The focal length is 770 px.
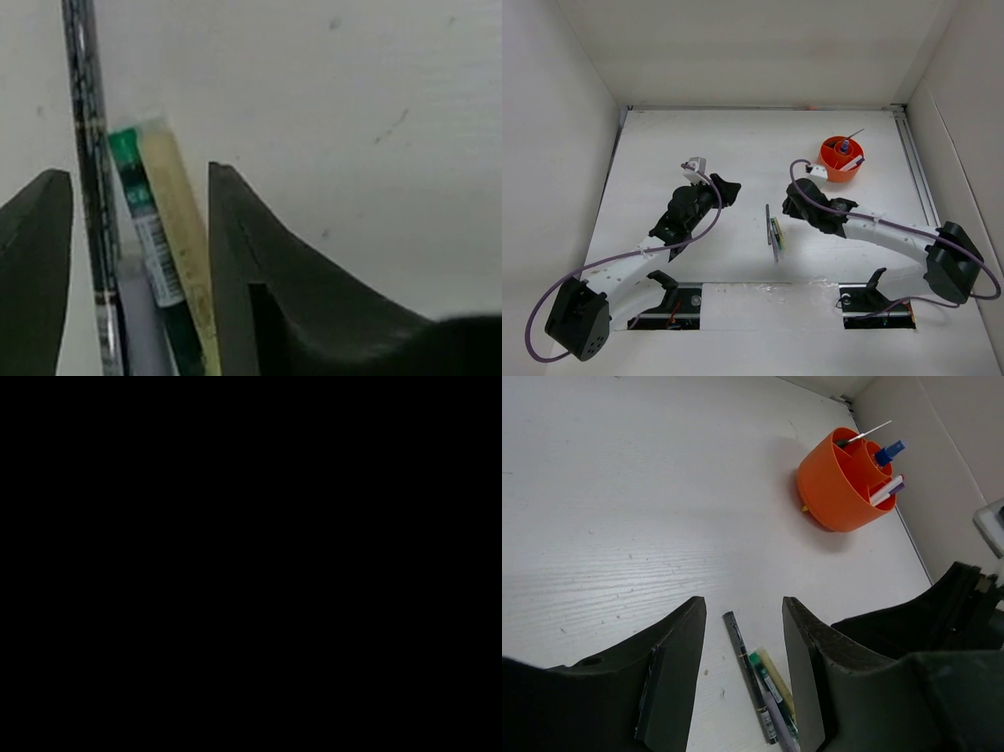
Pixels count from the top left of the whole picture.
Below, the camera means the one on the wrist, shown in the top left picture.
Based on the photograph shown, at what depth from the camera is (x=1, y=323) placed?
0.086 meters

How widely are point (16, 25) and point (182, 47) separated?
6.2 cm

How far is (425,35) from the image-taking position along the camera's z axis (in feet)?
0.723

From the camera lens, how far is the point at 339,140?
233 millimetres

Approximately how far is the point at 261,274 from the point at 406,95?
0.144 m

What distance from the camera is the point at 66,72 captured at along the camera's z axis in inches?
9.91

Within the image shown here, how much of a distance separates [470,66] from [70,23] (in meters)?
0.125

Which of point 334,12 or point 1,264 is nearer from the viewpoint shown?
point 1,264

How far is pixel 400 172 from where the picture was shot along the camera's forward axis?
23.1cm

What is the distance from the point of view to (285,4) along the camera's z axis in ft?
0.750

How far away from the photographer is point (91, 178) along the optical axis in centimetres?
25.3

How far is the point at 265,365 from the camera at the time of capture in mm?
67

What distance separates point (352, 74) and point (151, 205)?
0.076 m

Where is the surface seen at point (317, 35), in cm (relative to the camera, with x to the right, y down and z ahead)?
(2.0, -4.6, 22.8)

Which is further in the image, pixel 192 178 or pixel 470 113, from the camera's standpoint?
pixel 192 178

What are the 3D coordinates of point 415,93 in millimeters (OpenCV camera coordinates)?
(47, -28, 225)

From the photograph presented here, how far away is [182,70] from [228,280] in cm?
14.7

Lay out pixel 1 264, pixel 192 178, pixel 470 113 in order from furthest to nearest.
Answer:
pixel 192 178
pixel 470 113
pixel 1 264

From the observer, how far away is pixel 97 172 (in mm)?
252

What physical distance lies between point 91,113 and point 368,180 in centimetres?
9.1

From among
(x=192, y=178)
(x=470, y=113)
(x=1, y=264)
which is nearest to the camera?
(x=1, y=264)

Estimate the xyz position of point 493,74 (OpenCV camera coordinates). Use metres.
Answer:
(0.067, -0.032, 0.218)
